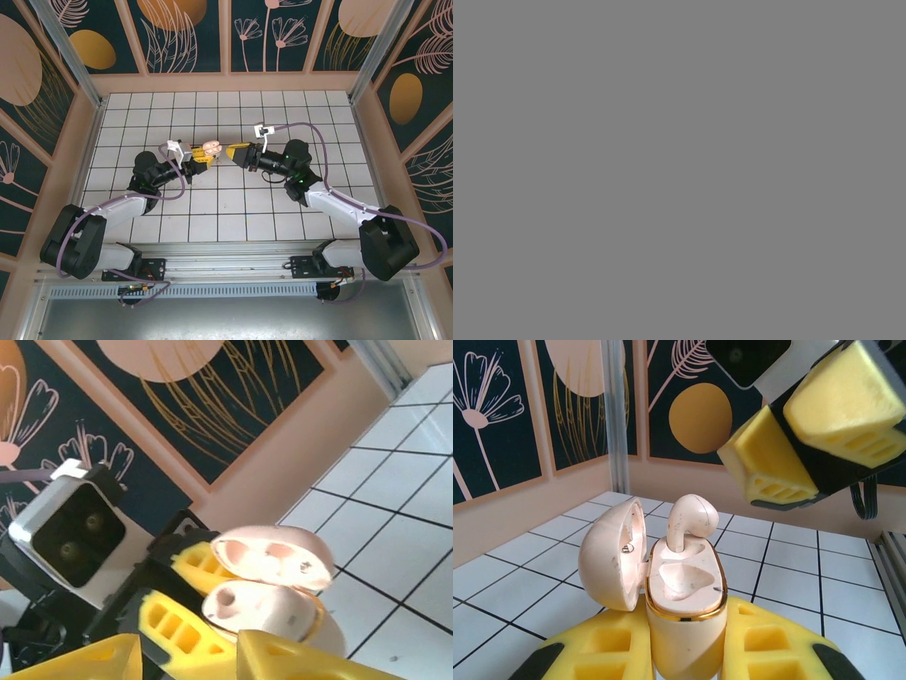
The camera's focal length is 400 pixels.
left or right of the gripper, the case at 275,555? right
